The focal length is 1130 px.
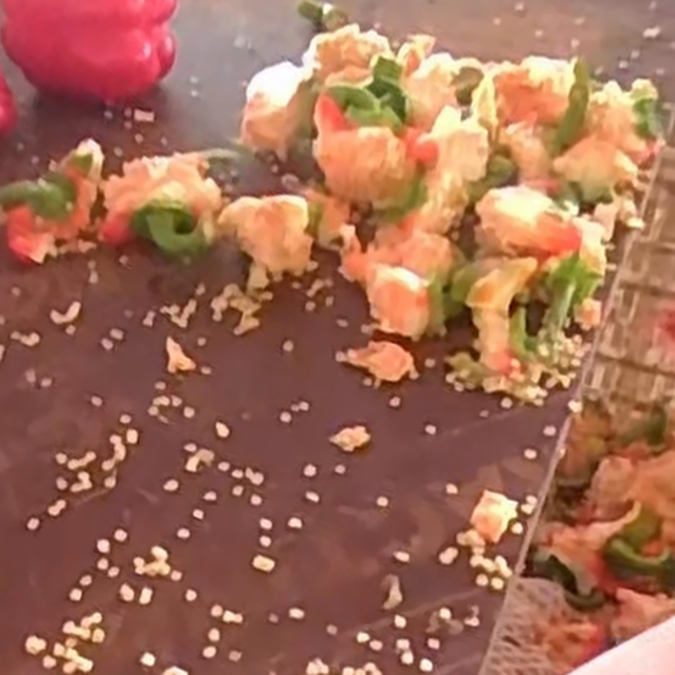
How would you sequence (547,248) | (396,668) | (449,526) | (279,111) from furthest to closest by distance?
(279,111)
(547,248)
(449,526)
(396,668)

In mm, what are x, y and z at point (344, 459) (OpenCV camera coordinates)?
(3, 50, 460)

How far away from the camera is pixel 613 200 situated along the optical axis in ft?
1.833

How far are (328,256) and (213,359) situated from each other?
8.4cm

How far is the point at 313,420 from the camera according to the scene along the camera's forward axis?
47.4 cm

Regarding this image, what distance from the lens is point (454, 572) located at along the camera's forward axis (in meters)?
0.419

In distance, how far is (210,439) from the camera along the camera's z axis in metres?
0.466

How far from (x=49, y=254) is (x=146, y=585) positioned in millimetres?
207

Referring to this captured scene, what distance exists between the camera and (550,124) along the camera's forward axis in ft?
1.932

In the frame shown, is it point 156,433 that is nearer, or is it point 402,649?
point 402,649

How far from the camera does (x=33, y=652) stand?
0.388 m

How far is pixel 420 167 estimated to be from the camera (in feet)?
1.846

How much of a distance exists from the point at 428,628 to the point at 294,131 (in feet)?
0.995

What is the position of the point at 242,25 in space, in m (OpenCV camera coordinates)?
(-0.060, -0.194, 0.722)

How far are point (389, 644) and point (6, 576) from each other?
14.7 cm

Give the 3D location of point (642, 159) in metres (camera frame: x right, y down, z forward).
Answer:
(0.152, -0.088, 0.594)

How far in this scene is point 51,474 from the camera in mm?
453

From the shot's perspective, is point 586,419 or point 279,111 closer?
point 279,111

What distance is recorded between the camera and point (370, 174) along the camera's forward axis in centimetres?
55.7

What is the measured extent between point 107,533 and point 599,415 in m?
0.616

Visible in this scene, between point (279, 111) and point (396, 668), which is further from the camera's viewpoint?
point (279, 111)

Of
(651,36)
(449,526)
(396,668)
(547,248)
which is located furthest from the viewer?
(651,36)
